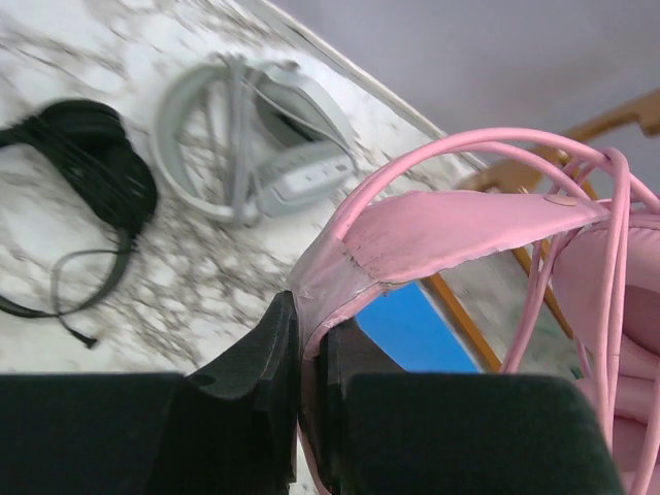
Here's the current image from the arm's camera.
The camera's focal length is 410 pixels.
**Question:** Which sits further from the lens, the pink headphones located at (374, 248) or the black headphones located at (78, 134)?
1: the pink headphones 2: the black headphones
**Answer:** 2

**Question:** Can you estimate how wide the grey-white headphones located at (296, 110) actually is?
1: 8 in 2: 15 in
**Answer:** 1

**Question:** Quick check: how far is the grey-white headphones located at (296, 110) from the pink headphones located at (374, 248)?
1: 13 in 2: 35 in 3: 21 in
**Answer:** 1

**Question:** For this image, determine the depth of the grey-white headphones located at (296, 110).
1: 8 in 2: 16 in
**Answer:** 2

